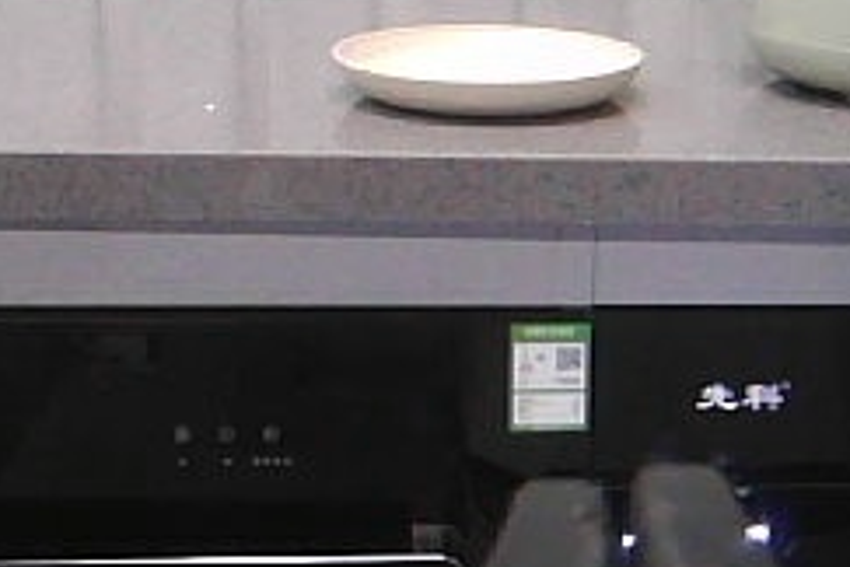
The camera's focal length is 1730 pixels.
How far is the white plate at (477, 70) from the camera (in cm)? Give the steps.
Real size ≈ 17.6 cm
Opposite edges: (341, 70), (638, 70)
Size in pixels = 638 − 341 = 297 px
Depth = focal length × real size ÷ size in pixels = 1730 × 17.6 ÷ 297 = 102.5 cm
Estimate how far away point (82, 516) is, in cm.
96.8
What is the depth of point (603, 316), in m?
0.935
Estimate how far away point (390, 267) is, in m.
0.946
